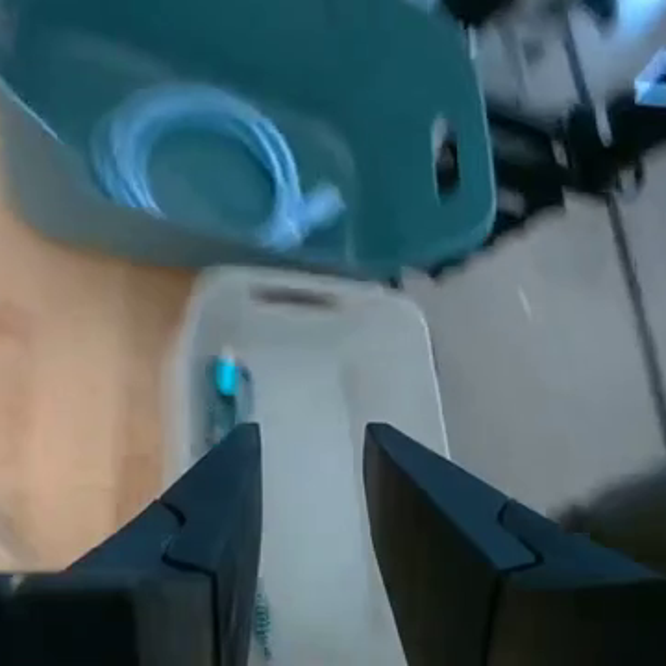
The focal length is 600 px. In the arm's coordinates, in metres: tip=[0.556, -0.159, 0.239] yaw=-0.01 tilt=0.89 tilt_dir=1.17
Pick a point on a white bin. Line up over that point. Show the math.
White bin: at (326, 335)
Going straight down, the gripper lands at: (80, 560)
Gap right in the image ≈ 0.127 m
Gap up in the image ≈ 0.135 m
Image right, in the arm's axes = (cos(yaw), sin(yaw)) = (cos(-0.01), sin(-0.01)) = (1.000, -0.010)
Image up, in the arm's axes = (-sin(yaw), cos(yaw)) = (0.010, 1.000)
Move = gap right × image right + gap up × image up = 0.127 × (1.000, -0.010) + 0.135 × (0.010, 1.000) = (0.128, 0.134) m
Goal = tip + move = (0.556, -0.159) + (0.128, 0.134) = (0.684, -0.025) m
Distance to move = √(0.128² + 0.134²) = 0.185 m
Lined up to begin with (within 0.02 m)? 0.185 ≥ 0.02, so no
